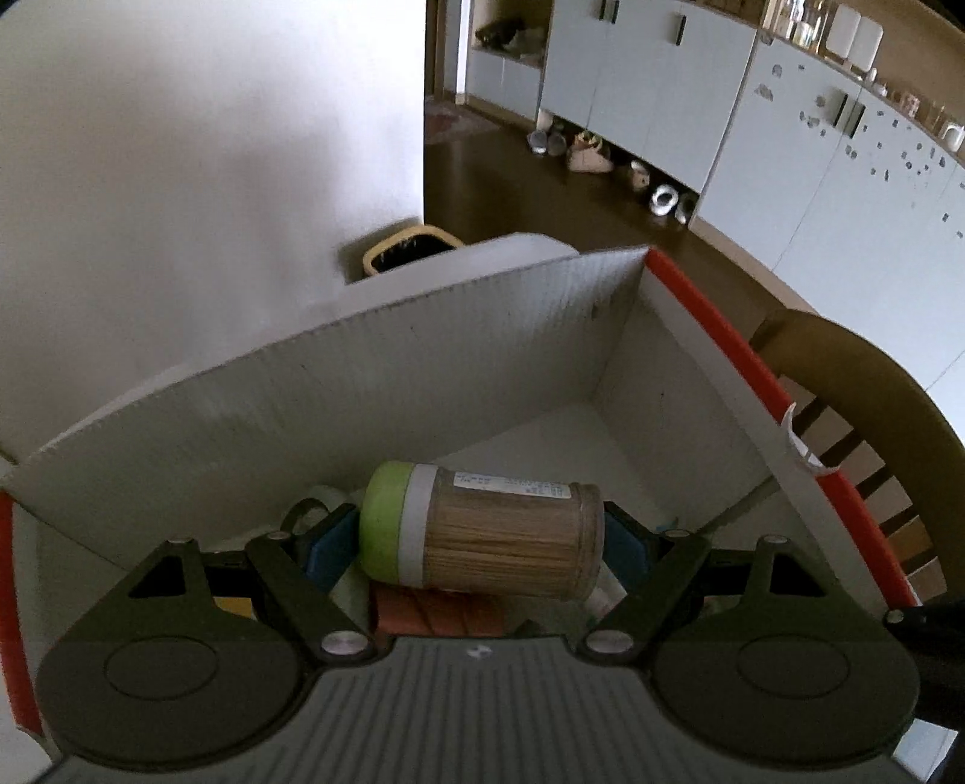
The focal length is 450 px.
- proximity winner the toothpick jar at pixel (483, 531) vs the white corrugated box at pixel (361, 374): the toothpick jar
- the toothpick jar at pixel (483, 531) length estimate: 3 in
